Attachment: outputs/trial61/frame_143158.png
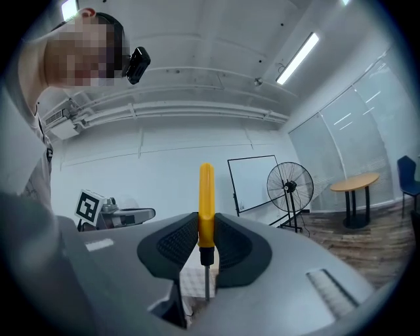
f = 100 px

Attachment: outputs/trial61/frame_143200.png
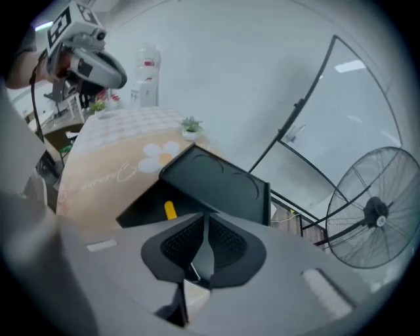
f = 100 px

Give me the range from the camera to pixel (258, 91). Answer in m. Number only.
0.65
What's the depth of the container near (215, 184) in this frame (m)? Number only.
0.20
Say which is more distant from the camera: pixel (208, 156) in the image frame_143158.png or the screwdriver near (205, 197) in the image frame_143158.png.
pixel (208, 156) in the image frame_143158.png
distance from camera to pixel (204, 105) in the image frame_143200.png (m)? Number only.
0.95
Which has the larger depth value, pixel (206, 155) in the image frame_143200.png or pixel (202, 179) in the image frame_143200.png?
pixel (206, 155) in the image frame_143200.png
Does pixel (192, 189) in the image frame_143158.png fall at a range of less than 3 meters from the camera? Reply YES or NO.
YES.
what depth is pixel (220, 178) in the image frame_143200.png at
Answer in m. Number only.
0.22
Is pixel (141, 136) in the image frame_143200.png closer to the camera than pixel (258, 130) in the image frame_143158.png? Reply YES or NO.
YES.
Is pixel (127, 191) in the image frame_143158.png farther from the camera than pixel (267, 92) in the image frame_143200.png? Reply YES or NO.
YES.
